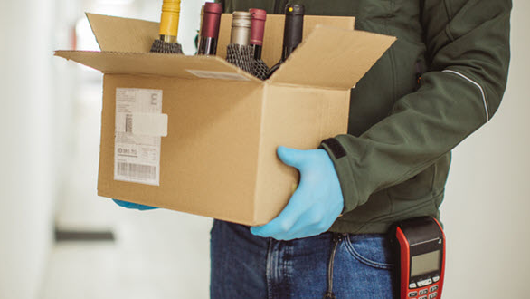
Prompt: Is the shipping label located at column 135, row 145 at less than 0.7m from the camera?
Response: No

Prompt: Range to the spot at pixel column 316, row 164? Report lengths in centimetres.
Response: The depth is 81cm.

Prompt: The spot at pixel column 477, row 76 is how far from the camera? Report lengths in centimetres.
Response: I'd estimate 88cm.

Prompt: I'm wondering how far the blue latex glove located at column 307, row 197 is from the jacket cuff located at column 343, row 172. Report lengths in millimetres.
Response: 68mm or so.

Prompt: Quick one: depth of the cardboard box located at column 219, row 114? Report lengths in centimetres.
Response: Somewhere near 81cm.

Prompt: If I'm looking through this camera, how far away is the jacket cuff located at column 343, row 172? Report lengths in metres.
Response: Estimated at 0.82m.

